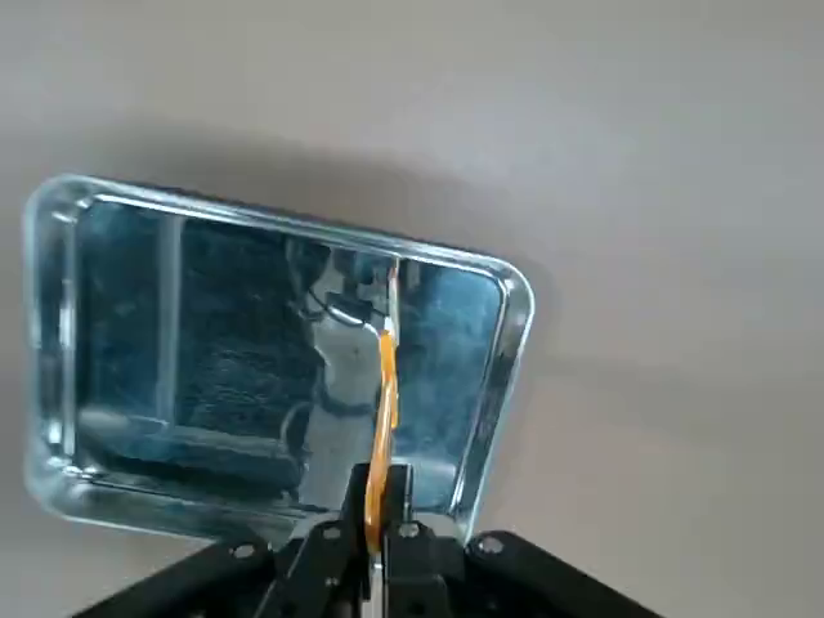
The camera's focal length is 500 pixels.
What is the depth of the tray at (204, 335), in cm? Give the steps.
Physical size: about 27.1 cm
Edges: (29, 339), (501, 415)
Size in the image = sqrt((501 - 29)^2 + (415 - 339)^2) = 478 px
Depth = focal length * physical size / size in the image = 500 * 27.1 / 478 = 28.3 cm
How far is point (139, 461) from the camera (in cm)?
31.5
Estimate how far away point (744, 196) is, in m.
0.276
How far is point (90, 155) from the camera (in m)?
0.265
